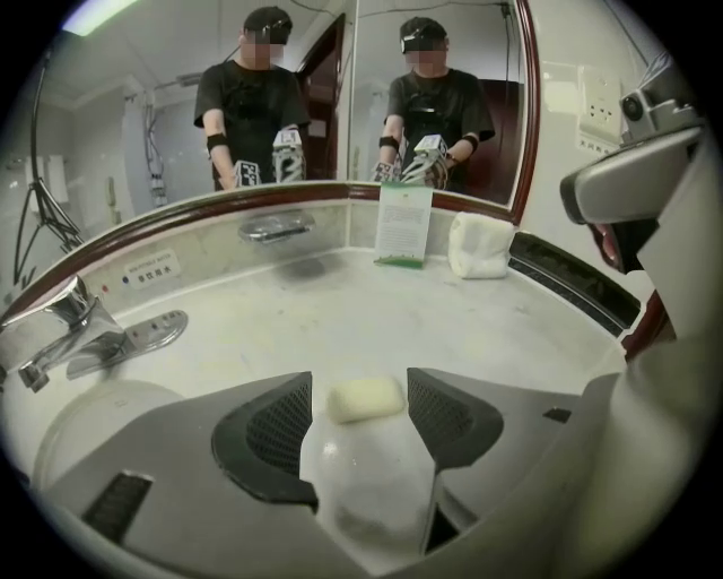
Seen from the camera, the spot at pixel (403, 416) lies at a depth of 112 millimeters.
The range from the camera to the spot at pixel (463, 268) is 281 millimeters.
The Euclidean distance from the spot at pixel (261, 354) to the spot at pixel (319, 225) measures 240 millimeters.
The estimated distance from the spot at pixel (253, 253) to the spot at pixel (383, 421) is 295 millimeters.
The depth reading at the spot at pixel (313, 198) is 271 millimeters.
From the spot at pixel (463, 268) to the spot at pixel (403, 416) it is 268 millimeters.
